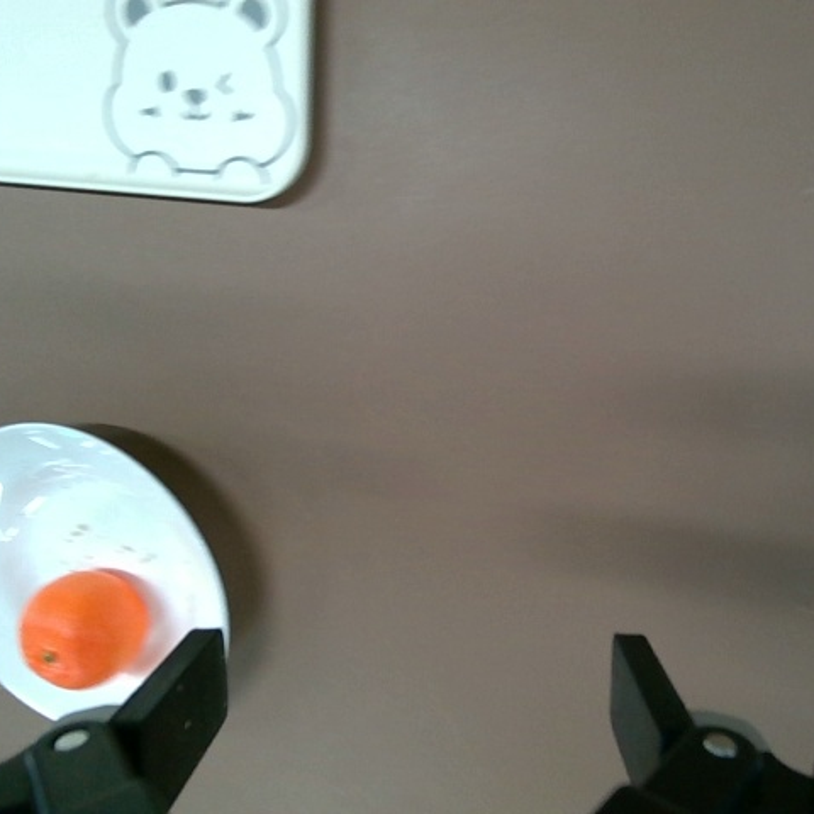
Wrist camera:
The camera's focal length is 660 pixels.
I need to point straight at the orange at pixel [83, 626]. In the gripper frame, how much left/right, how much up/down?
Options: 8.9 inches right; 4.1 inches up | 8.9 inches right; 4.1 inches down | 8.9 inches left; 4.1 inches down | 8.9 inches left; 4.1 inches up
8.9 inches left; 4.1 inches down
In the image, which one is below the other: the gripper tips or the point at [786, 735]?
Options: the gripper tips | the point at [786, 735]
the point at [786, 735]
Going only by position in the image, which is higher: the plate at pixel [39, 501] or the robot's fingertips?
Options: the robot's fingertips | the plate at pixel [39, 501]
the plate at pixel [39, 501]
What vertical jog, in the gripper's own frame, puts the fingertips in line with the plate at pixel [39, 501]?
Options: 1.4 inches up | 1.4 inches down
1.4 inches down
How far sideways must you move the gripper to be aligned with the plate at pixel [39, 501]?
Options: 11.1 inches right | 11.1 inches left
11.1 inches left
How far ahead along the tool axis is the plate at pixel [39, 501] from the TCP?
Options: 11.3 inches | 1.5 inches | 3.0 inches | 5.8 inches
11.3 inches
